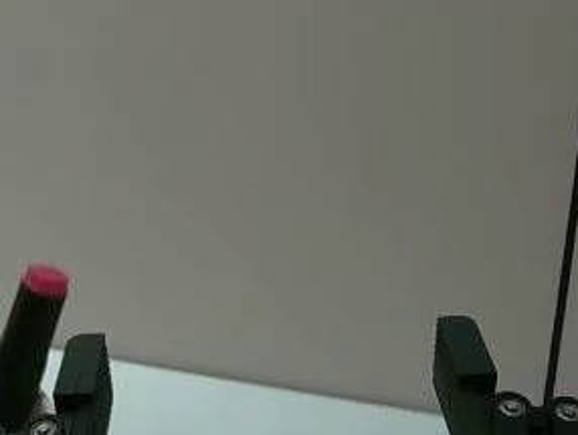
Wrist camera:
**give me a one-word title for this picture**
gripper

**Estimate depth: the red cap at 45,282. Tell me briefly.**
I'd say 26.4 cm.

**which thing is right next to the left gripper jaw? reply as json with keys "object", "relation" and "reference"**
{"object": "dark stick with a pink end", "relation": "next to", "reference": "left gripper jaw"}

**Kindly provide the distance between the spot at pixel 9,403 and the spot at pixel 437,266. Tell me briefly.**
approx 21.4 cm

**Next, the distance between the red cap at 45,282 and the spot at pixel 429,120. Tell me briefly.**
Somewhere around 19.0 cm.

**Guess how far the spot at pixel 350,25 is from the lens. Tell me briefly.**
The depth is 35.7 cm.

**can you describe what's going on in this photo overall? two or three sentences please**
it's a close view from a gripper camera, with two dark jaws poking in at the bottom, held apart with nothing between them. behind them is a plain grey surface, with a pale whitish area along the bottom. there's also a dark stick with a pink end at the lower left and a thin black rod on the right.

